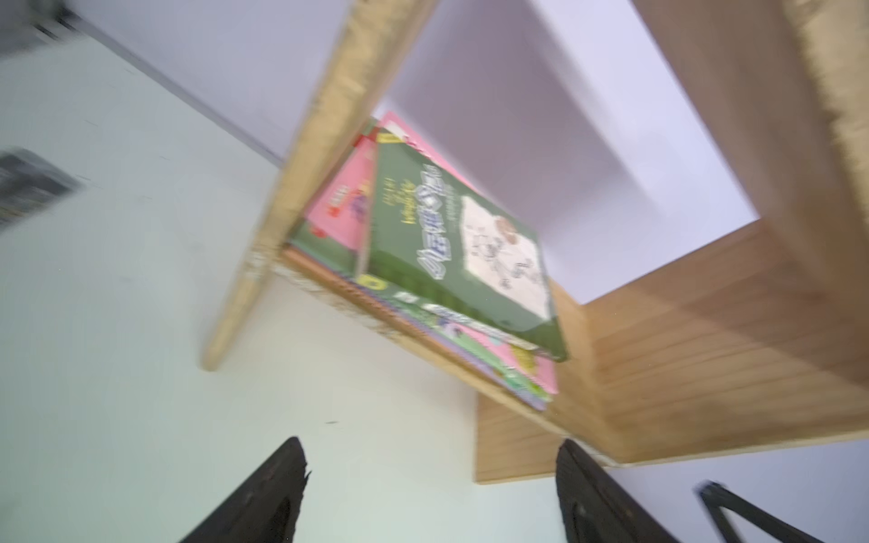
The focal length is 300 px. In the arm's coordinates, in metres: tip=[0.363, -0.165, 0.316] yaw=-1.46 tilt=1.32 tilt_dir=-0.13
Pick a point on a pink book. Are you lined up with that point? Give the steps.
Pink book: at (336, 211)
Going straight down, the gripper lands at: (195, 532)
Offset right in the picture: about -0.036 m, after correcting for the viewing angle (in raw pixels, the point is right of the landing spot)
Offset up in the picture: about 0.135 m
Picture right, in the arm's axes = (cos(yaw), sin(yaw)) = (cos(-1.46), sin(-1.46)) = (0.111, -0.994)
Picture up, in the arm's axes = (-sin(yaw), cos(yaw)) = (0.994, 0.111)
Move = offset right * picture right + offset up * picture up = -0.036 * (0.111, -0.994) + 0.135 * (0.994, 0.111) = (0.130, 0.051) m
New position = tip + move = (0.363, -0.165) + (0.130, 0.051) = (0.493, -0.114) m
Length of the move = sqrt(0.130^2 + 0.051^2) = 0.140 m
Lined up (within 0.02 m)? 0.140 >= 0.02, so no
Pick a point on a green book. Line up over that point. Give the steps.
Green book: at (451, 257)
Going straight down, the gripper lands at: (195, 532)
Offset right in the picture: about 0.046 m
Offset up in the picture: about 0.137 m
Picture right, in the arm's axes = (cos(yaw), sin(yaw)) = (cos(-1.46), sin(-1.46)) = (0.111, -0.994)
Picture up, in the arm's axes = (-sin(yaw), cos(yaw)) = (0.994, 0.111)
Move = offset right * picture right + offset up * picture up = 0.046 * (0.111, -0.994) + 0.137 * (0.994, 0.111) = (0.141, -0.031) m
New position = tip + move = (0.363, -0.165) + (0.141, -0.031) = (0.504, -0.196) m
Length of the move = sqrt(0.141^2 + (-0.031)^2) = 0.144 m
Lined up before moving (within 0.02 m)? 0.144 >= 0.02, so no
